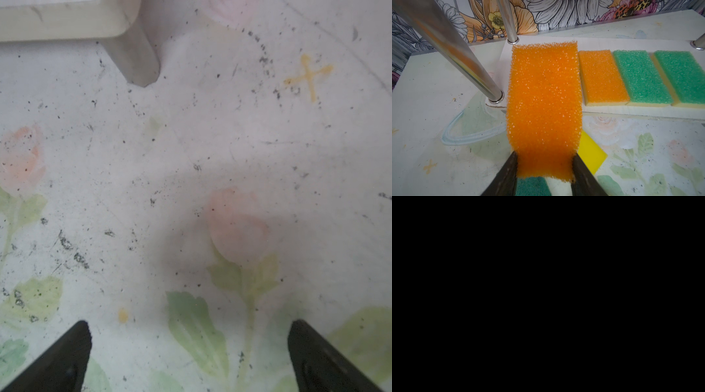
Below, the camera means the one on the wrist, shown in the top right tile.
<question>Is the orange sponge at [544, 94] more than 50 millimetres in width? Answer in JSON.</question>
<answer>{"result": true}</answer>
<question>Tell me which of the orange sponge at [544, 94] and the shelf at [604, 42] is more distant from the lens. Answer in JSON.</question>
<answer>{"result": "shelf"}</answer>
